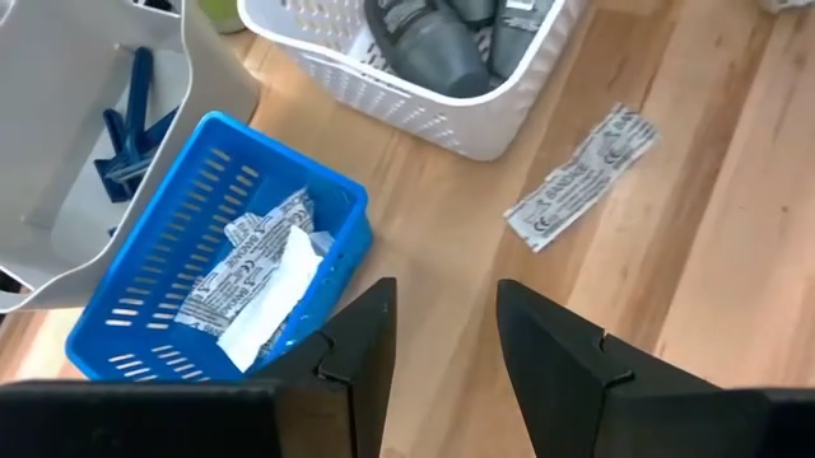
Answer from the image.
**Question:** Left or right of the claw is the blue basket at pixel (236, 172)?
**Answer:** The answer is left.

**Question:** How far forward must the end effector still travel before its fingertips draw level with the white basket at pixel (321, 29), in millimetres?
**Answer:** About 182 millimetres along the axis.

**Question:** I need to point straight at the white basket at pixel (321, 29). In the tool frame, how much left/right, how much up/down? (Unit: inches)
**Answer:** To center the white basket at pixel (321, 29) on the tool axis, the gripper moves 2.6 inches left and 3.4 inches up.

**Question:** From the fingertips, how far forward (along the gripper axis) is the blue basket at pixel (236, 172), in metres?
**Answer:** Close to 0.155 metres.

